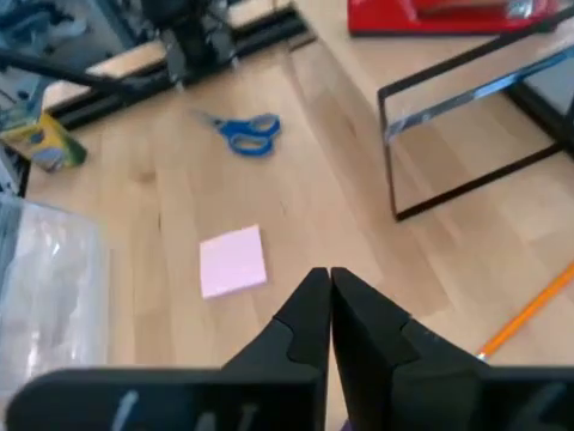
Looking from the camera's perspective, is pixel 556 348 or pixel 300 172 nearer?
pixel 556 348

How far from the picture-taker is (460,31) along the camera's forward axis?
34.8 cm

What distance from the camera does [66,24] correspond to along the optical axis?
7.298 ft

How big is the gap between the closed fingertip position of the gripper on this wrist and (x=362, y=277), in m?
0.313

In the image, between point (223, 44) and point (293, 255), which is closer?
point (293, 255)

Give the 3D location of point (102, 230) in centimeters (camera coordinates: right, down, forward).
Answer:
(-26.1, 2.1, 55.5)

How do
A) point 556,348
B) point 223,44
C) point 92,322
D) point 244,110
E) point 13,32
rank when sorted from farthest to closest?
1. point 13,32
2. point 223,44
3. point 244,110
4. point 92,322
5. point 556,348

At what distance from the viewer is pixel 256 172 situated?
53.2cm

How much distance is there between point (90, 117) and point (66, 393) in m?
0.774

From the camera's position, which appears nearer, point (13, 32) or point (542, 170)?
point (542, 170)

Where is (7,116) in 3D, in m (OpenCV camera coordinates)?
(-0.419, -0.148, 0.591)

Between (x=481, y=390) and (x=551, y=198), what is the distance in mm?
450

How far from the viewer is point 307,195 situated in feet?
1.603

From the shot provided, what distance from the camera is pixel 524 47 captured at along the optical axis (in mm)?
323

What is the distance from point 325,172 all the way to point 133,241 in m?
0.273

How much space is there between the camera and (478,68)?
1.064 feet

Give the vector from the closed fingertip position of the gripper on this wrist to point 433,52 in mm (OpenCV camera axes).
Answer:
(122, -170, 246)

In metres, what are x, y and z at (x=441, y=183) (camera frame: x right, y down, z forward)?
(0.180, -0.037, 0.446)

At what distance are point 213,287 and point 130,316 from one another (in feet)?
0.356

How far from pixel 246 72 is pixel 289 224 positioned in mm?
326

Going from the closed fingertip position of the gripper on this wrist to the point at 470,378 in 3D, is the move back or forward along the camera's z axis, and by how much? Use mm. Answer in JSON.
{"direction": "back", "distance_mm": 71}

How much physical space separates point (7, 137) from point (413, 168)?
584 mm

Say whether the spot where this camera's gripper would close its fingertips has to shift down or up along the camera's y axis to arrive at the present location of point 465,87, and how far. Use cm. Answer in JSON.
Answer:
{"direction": "up", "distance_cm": 12.4}

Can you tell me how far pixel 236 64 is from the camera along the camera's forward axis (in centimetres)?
68.1

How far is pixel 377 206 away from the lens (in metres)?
0.453

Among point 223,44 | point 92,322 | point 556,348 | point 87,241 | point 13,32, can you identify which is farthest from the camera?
point 13,32

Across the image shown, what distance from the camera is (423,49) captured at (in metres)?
0.361
